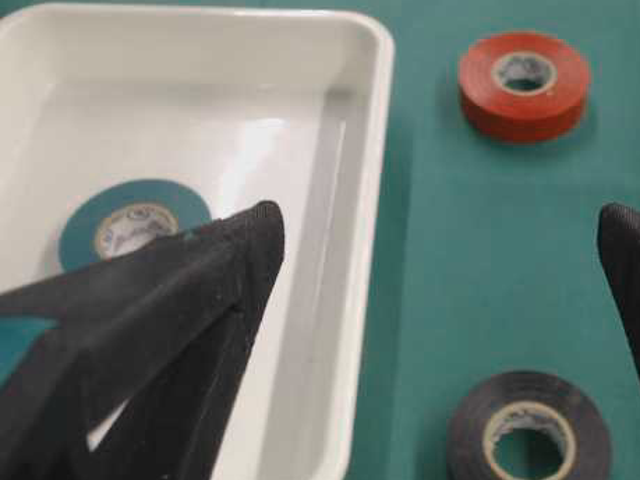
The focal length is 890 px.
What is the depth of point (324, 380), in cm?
38.5
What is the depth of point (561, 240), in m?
0.452
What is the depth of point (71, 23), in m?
0.504
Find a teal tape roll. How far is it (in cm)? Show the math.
Location: (134, 212)
Opposite edges: (60, 242), (194, 191)
Span in the image = sqrt((194 - 60)**2 + (242 - 191)**2) = 143 px
Actual span ~ 6.6 cm
Distance from the camera = focal length * actual span / span in the image = 890 * 6.6 / 143 = 41.1 cm
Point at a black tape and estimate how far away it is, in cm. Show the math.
Location: (506, 403)
Opposite edges: (451, 429), (607, 429)
Span in the image = 607 - 451 = 156 px
Actual span ~ 6.4 cm
Distance from the camera = focal length * actual span / span in the image = 890 * 6.4 / 156 = 36.5 cm
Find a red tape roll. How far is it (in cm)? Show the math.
Location: (522, 80)
Opposite edges: (460, 87), (587, 87)
Span in the image = 587 - 460 = 127 px
Actual span ~ 7.1 cm
Distance from the camera = focal length * actual span / span in the image = 890 * 7.1 / 127 = 49.8 cm
